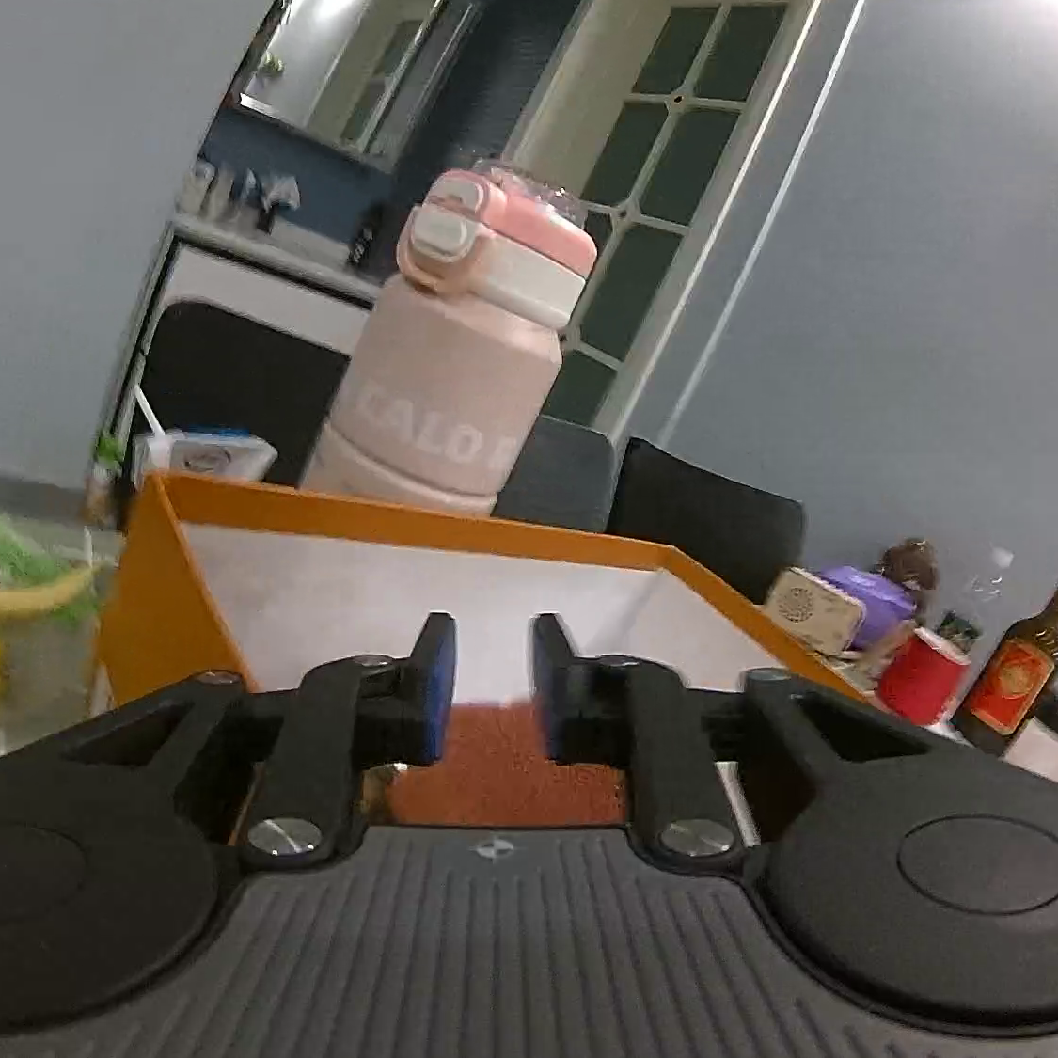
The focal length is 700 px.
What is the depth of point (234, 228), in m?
1.960
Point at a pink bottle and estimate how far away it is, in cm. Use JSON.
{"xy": [455, 361], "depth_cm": 25.1}
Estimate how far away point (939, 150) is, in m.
0.953
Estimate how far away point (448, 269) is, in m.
0.244
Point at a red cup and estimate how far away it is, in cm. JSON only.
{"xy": [925, 671], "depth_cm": 63.4}
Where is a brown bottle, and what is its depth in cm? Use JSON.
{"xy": [1004, 697], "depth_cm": 63.8}
